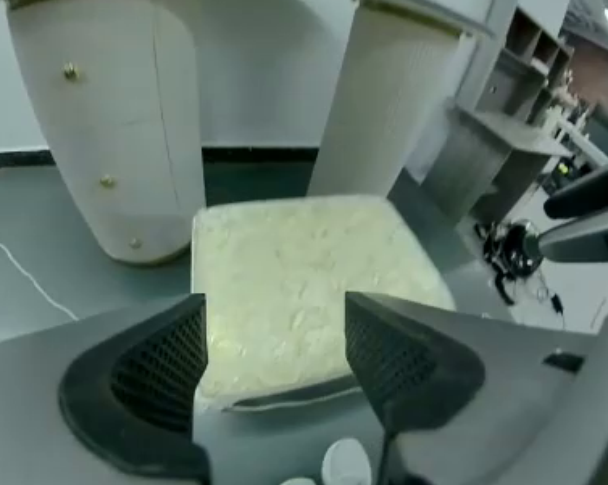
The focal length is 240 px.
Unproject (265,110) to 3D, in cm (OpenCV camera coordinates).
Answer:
(-15.2, -52.9, 87.1)

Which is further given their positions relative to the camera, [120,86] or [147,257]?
[147,257]

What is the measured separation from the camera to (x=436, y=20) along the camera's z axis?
33.6 cm

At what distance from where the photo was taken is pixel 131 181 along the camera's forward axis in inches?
16.60

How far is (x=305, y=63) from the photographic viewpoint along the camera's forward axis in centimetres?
74.6

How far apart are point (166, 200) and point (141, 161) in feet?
0.469

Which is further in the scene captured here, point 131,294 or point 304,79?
point 304,79

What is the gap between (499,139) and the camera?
94.9 cm

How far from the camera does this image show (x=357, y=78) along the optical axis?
0.522 m

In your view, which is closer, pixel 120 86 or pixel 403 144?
pixel 120 86

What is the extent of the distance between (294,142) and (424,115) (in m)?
0.636

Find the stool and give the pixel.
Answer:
(294, 282)

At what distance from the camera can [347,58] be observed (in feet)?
1.718

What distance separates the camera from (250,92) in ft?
2.580

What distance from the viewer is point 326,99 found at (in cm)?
90.3

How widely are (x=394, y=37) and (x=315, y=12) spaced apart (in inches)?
16.30

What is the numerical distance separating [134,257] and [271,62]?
0.807m

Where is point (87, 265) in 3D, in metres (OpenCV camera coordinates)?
(-0.691, 0.115, 0.640)
